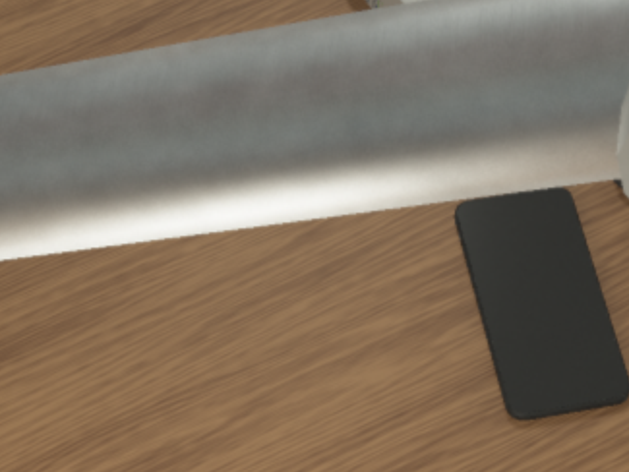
How far is point (x=606, y=351) from point (x=148, y=97) in feet?

2.2 feet.

How far is point (x=22, y=227) from the phone @ (x=540, y=304) in feet?

2.1 feet.

How far is point (x=533, y=413) from point (x=171, y=250) in feet?

0.8 feet.

How far is point (x=184, y=248) from point (x=312, y=341) in feet?

0.4 feet.

